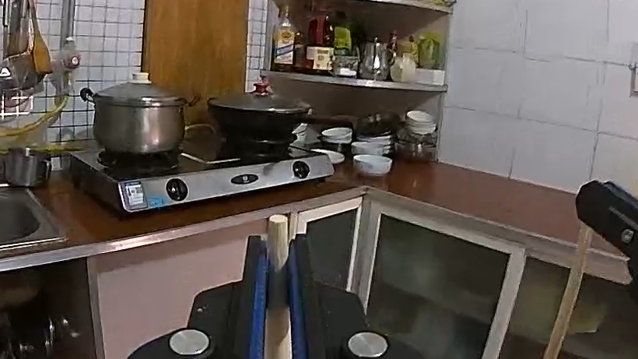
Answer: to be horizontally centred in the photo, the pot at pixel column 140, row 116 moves right.
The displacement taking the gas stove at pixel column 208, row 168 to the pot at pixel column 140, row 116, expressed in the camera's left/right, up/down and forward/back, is 16.3 centimeters to the left, 13.1 centimeters up and 6.0 centimeters back.
